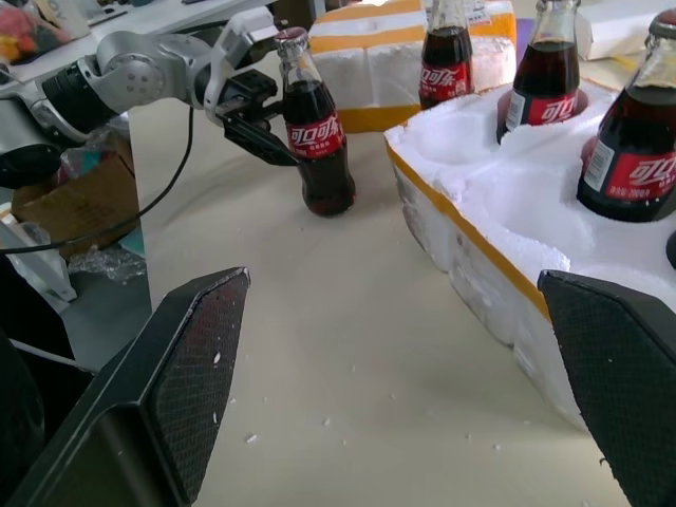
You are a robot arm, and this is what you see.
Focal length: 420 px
> Please tell me the depth of the spot at (x=17, y=87) as seen from the camera.
about 40.0 cm
> In this picture, how far from the camera is the spot at (x=280, y=398)?
about 30.3 cm
> Distance from the spot at (x=560, y=233) to the spot at (x=333, y=397)?
about 18.9 cm
> Now find how far the spot at (x=604, y=312) is from the spot at (x=220, y=373).
about 7.4 cm
